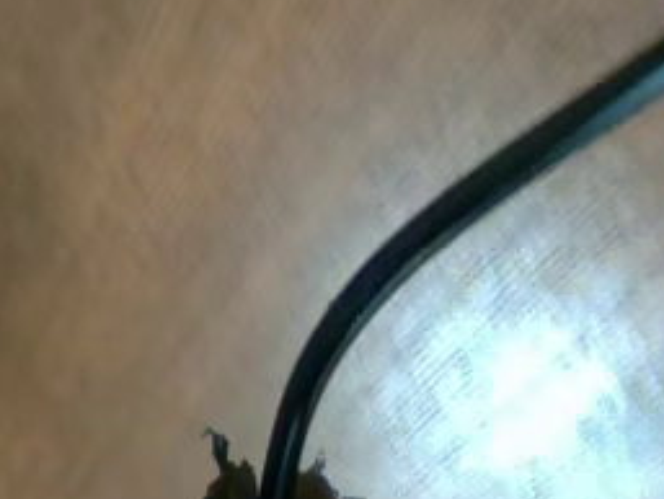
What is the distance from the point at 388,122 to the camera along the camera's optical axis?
150 mm

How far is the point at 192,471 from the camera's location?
0.749ft

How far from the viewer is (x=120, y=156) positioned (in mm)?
164

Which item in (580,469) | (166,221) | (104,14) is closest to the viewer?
(104,14)

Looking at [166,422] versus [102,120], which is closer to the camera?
[102,120]

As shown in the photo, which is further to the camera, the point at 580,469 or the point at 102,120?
the point at 580,469

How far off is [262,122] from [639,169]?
0.067 m

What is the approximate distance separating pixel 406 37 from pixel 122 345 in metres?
0.105

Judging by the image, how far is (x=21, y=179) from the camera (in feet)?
0.564

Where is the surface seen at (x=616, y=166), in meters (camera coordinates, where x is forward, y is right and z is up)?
(0.148, 0.049, 0.015)

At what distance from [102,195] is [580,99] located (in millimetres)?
95

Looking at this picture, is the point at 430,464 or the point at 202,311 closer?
the point at 202,311

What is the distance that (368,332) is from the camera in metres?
0.183

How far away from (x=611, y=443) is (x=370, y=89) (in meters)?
0.102

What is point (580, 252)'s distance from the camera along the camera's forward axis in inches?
6.35

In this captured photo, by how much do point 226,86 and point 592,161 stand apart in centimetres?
6.6

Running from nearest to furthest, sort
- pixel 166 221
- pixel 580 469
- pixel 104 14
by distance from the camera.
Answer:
pixel 104 14 < pixel 166 221 < pixel 580 469

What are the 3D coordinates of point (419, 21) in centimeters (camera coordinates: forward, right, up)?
(13.7, 1.4, 3.7)

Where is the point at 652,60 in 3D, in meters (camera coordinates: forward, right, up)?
(0.135, 0.051, 0.030)

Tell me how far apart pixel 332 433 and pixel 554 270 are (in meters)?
0.073

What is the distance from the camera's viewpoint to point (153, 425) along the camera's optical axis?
8.56 inches

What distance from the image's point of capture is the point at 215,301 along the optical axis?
185 millimetres

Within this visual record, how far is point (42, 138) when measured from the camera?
16.5 cm
